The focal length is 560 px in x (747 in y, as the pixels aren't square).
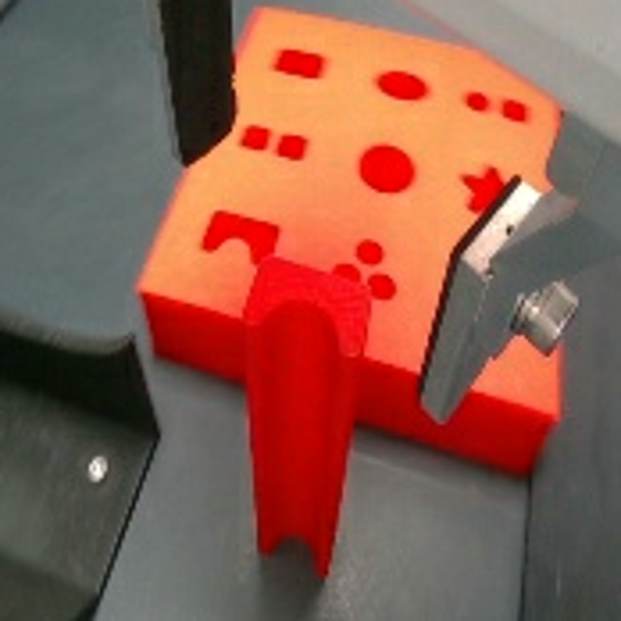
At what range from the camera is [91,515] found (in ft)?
0.94

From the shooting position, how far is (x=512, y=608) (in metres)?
0.28

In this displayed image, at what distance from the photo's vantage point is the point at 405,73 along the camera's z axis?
0.41m

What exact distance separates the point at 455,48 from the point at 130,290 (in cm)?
27.2

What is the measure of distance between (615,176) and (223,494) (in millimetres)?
255

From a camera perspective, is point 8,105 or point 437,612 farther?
point 8,105

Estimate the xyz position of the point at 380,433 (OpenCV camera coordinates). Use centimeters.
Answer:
(4.0, 5.4, 32.7)

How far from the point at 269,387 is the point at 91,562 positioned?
146mm

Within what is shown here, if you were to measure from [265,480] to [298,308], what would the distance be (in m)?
0.08

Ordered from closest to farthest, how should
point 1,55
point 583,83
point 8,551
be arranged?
point 583,83, point 8,551, point 1,55

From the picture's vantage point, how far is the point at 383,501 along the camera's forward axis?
0.31 metres

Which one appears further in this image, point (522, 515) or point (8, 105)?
point (8, 105)

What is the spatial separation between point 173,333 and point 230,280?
0.146 feet

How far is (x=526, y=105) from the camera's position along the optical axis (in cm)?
39.6

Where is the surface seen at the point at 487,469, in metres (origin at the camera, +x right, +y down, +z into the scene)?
(0.100, 0.068, 0.319)

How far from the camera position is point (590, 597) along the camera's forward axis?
254mm

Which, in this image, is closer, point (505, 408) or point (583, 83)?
point (583, 83)

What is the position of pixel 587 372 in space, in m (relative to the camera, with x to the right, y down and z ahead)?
(0.155, 0.027, 0.317)

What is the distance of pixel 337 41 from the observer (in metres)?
0.42

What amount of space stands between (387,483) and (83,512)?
16.6 cm

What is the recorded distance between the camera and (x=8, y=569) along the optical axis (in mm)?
266

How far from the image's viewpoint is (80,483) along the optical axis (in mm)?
296

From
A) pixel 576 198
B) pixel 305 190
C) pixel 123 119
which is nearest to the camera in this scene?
pixel 576 198
